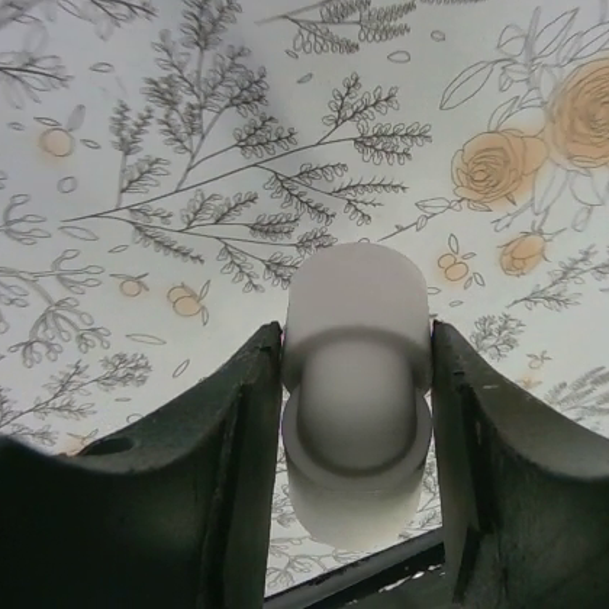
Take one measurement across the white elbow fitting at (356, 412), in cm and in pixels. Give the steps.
True span ≈ 7.1 cm
Opposite edges: (356, 244), (356, 548)
Span in the image = 548 − 244 = 304 px
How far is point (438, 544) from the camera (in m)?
0.31
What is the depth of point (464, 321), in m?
0.23
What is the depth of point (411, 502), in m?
0.12
